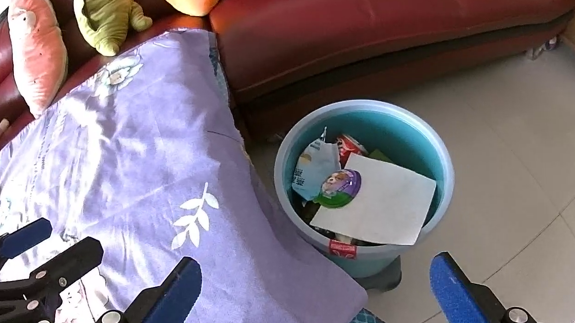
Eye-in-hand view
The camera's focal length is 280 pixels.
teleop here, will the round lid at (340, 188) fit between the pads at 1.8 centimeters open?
no

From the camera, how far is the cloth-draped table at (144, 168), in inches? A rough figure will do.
12 inches

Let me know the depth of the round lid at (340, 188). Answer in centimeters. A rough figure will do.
35 centimeters

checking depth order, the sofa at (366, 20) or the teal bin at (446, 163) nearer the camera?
the teal bin

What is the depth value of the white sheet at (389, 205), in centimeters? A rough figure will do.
34 centimeters

